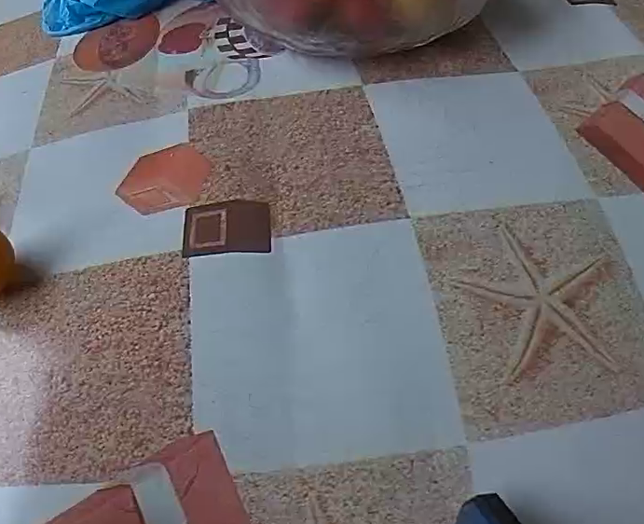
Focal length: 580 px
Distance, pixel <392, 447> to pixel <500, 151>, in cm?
10.4

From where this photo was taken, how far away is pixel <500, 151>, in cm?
18.0

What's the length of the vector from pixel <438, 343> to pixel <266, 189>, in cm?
7.2

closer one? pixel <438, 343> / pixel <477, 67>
pixel <438, 343>

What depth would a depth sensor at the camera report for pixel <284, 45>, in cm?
21.2

